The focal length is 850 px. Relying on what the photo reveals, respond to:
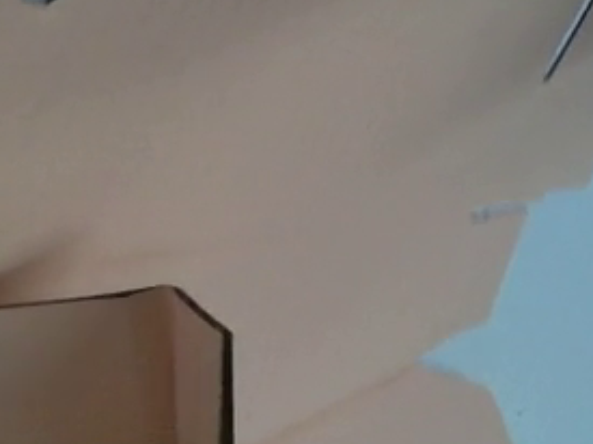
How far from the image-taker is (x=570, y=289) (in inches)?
11.15

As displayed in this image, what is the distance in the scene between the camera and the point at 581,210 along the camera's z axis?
0.302 m

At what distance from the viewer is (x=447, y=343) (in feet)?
0.799

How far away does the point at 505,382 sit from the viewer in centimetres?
25.0

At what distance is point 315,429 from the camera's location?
211mm
